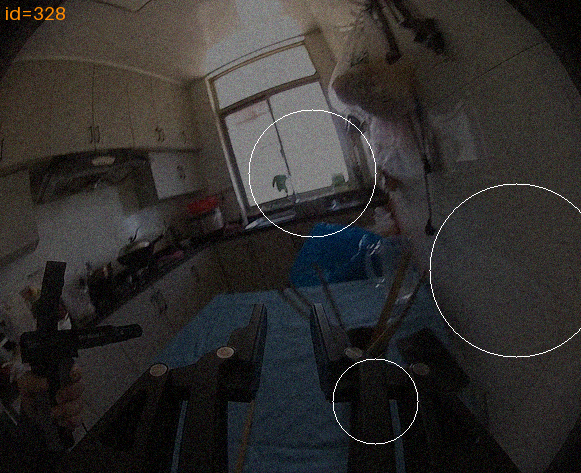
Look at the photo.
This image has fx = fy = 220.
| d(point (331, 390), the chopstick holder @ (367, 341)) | 11 in |
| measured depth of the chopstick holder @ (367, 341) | 12 in |
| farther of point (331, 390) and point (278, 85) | point (278, 85) |
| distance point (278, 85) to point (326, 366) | 96 in |
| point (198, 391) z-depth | 2 in |
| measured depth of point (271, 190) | 88 in |
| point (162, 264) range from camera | 55 in |
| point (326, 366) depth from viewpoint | 3 in |
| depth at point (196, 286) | 61 in |
